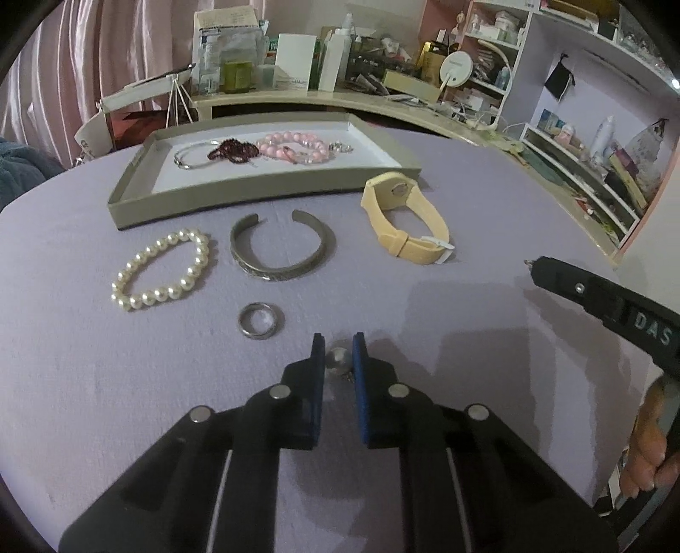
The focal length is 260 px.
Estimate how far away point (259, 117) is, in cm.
30.0
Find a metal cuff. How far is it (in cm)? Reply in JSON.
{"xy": [313, 262], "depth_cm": 16.6}
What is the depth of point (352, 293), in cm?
16.1
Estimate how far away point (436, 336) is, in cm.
15.0
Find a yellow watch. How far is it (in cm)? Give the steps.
Pixel: (390, 191)
Opposite edges: (373, 178), (434, 262)
Size in the image = sqrt((434 - 373)^2 + (262 - 178)^2) = 104 px
Actual size ≈ 7.8 cm
Depth = focal length * actual size / size in the image = 260 * 7.8 / 104 = 19.5 cm
